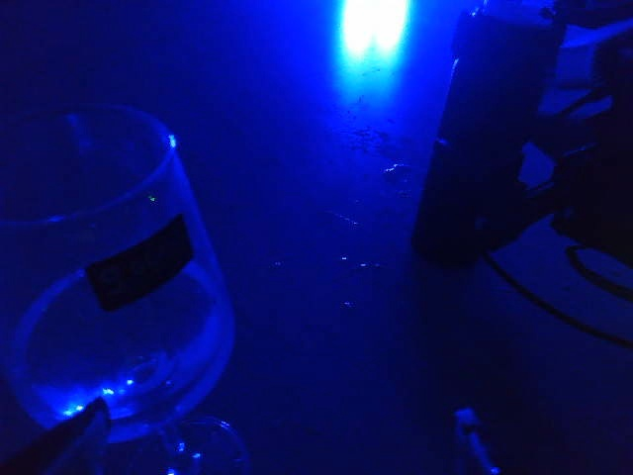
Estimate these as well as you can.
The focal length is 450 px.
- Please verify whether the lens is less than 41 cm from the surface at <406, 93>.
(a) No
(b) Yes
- (a)
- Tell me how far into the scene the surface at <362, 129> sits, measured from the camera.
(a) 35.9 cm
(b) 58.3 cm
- (b)
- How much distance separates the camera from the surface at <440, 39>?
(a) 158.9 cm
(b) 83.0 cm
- (b)
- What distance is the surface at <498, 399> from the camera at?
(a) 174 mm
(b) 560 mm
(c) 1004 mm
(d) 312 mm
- (d)
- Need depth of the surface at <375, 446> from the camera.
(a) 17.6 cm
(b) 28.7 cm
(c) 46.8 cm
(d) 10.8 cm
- (b)
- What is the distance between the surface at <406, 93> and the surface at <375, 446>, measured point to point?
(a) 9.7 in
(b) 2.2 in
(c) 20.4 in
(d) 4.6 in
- (c)
